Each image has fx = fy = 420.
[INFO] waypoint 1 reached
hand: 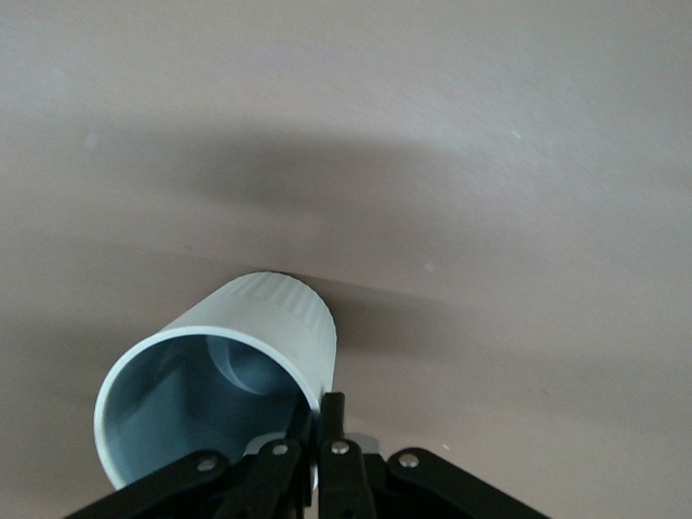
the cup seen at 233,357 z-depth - 0.217 m
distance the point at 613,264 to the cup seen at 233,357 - 0.200 m
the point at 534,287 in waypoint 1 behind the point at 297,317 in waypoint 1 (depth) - 0.043 m
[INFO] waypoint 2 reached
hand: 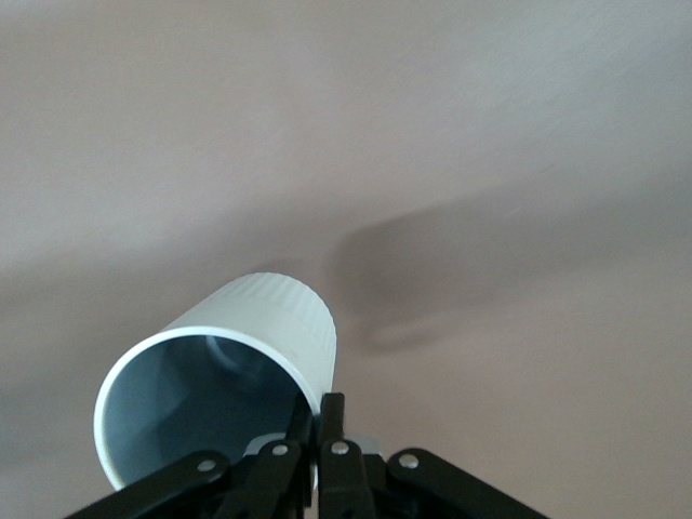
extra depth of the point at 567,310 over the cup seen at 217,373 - 0.072 m
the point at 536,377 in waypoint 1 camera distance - 0.229 m
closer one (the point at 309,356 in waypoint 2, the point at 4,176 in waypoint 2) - the point at 309,356 in waypoint 2
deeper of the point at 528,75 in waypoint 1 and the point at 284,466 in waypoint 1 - the point at 528,75 in waypoint 1
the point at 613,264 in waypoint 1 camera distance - 0.210 m
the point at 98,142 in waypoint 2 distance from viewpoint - 0.303 m
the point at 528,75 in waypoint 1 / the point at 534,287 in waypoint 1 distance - 0.104 m
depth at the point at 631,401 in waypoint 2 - 0.312 m
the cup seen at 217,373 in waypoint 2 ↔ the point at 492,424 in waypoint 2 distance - 0.219 m
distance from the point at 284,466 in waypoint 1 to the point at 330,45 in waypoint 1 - 0.180 m
